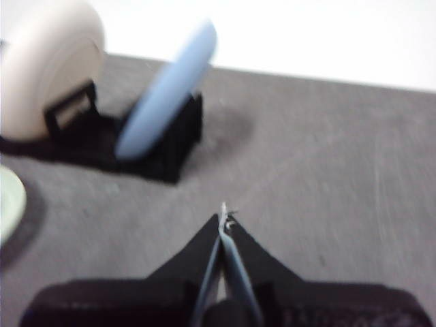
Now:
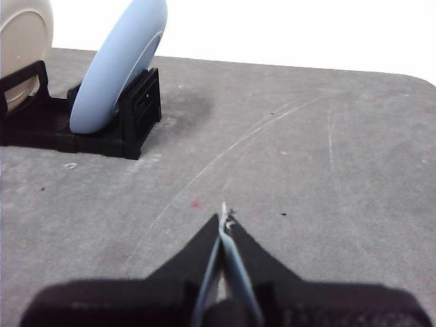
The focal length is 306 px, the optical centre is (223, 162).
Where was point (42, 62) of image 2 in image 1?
[91, 82]
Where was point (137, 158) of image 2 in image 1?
[175, 183]
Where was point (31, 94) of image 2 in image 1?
[80, 109]
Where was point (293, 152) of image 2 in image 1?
[336, 186]
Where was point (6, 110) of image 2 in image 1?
[57, 129]
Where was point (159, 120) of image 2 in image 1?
[199, 141]
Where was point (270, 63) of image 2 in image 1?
[316, 77]
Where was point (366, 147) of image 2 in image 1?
[418, 184]
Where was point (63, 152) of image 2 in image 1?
[107, 171]
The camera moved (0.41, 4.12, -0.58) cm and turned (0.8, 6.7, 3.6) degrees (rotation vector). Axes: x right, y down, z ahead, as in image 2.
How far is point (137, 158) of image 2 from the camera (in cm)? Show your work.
Same point in image 1: (175, 183)
Lens distortion: small
With the camera's turn undone = (175, 183) rotated by (-0.8, -6.7, -3.6) degrees = (139, 192)
Parallax in y = 192 - 158 = 34 px
Pixels from centre = 192 - 162 = 30 px
Depth = (focal length × move down - pixels from centre × move ahead) / parallax = (306 × 4.12 - 30 × (-0.58)) / 34 = (1260.72 - (-17.4)) / 34 = 1278.12 / 34 = 37.6 cm
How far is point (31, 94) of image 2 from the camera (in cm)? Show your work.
Same point in image 1: (80, 109)
Lens distortion: small
With the camera's turn undone = (80, 109) rotated by (-0.8, -6.7, -3.6) degrees = (31, 121)
Parallax in y = 121 - 94 = 27 px
Pixels from centre = 121 - 162 = -41 px
Depth = (focal length × move down - pixels from centre × move ahead) / parallax = (306 × 4.12 - (-41) × (-0.58)) / 27 = (1260.72 - 23.78) / 27 = 1236.94 / 27 = 45.8 cm
